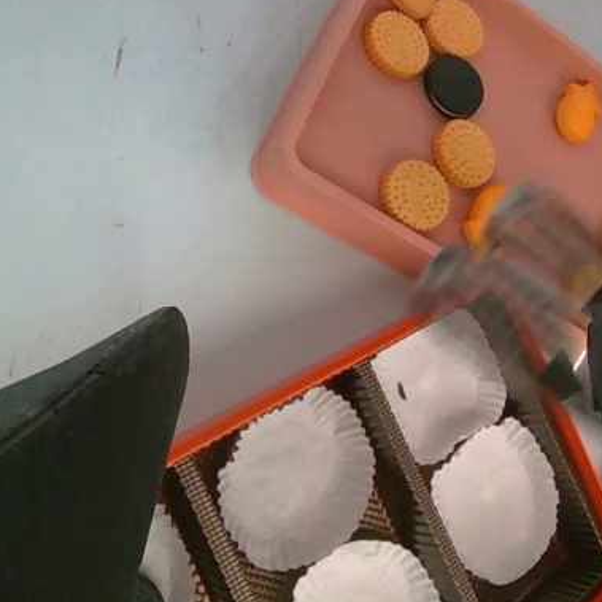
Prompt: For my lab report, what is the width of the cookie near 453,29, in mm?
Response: ~45mm

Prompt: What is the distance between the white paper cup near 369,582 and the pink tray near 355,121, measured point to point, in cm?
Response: ~27.3cm

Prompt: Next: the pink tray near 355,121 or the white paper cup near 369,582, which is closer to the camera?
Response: The white paper cup

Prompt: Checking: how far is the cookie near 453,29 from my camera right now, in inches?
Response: ~19.3in

